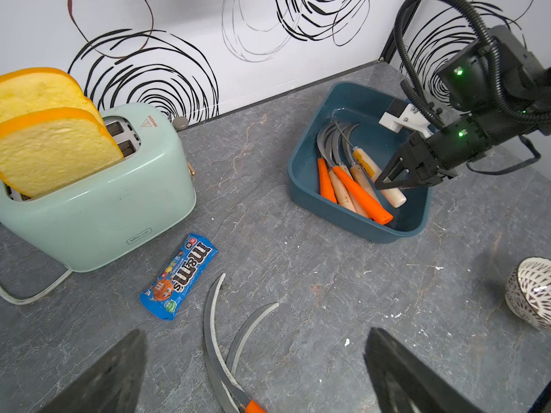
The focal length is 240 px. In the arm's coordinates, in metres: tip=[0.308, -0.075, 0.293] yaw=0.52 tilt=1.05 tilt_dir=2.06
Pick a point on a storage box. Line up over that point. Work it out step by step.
Storage box: at (341, 217)
Where the gripper would land: (242, 360)
Error right in the image ≈ 0.166 m
Error up in the image ≈ 0.197 m
Image right, in the arm's axes = (cos(yaw), sin(yaw)) = (cos(0.52), sin(0.52)) = (0.868, 0.497)
Image up, in the arm's axes = (-sin(yaw), cos(yaw)) = (-0.497, 0.868)
Move = error right × image right + error up × image up = 0.166 × (0.868, 0.497) + 0.197 × (-0.497, 0.868) = (0.046, 0.253) m
New position = tip + move = (0.308, -0.075) + (0.046, 0.253) = (0.354, 0.178) m
Length of the move = √(0.046² + 0.253²) = 0.257 m
Already lined up (within 0.02 m)? 0.257 ≥ 0.02, so no
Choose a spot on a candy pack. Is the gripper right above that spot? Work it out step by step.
Candy pack: at (179, 275)
Where the gripper would land: (242, 360)
Error right in the image ≈ -0.103 m
Error up in the image ≈ 0.108 m
Image right, in the arm's axes = (cos(yaw), sin(yaw)) = (cos(0.52), sin(0.52)) = (0.868, 0.497)
Image up, in the arm's axes = (-sin(yaw), cos(yaw)) = (-0.497, 0.868)
Move = error right × image right + error up × image up = -0.103 × (0.868, 0.497) + 0.108 × (-0.497, 0.868) = (-0.143, 0.043) m
New position = tip + move = (0.308, -0.075) + (-0.143, 0.043) = (0.165, -0.032) m
Length of the move = √((-0.143)² + 0.043²) = 0.149 m
Lined up (within 0.02 m)? 0.149 ≥ 0.02, so no
